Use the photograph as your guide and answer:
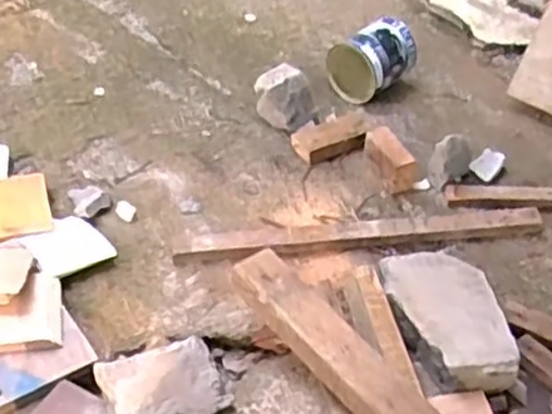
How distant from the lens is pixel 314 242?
3.803 ft

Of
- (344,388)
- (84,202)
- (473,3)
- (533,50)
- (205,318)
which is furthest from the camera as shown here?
(473,3)

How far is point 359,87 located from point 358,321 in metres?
0.49

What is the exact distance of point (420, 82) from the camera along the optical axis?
147.8 cm

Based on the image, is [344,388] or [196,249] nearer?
[344,388]

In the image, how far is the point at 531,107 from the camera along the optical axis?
4.568 feet

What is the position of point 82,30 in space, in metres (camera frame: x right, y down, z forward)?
(-0.368, -0.334, 1.568)

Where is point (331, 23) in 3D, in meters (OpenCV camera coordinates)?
(0.111, -0.362, 1.609)

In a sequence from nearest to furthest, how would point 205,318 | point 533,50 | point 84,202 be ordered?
point 205,318 → point 84,202 → point 533,50

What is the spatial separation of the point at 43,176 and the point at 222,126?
316mm

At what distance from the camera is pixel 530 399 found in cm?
99.0

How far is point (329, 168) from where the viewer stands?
1304mm

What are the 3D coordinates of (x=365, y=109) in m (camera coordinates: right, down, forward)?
(0.158, -0.170, 1.414)

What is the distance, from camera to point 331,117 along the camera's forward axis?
1.38 meters

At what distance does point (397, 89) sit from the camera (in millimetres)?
1468

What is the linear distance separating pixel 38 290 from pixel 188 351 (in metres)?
0.24

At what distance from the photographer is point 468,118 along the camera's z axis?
4.653 ft

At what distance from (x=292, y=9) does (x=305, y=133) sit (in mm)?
404

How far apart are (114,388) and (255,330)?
21.4 centimetres

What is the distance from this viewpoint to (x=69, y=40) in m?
1.54

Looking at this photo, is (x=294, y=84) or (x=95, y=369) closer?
(x=95, y=369)

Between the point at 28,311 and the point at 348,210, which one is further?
the point at 348,210

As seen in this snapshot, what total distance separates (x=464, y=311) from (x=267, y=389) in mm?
267
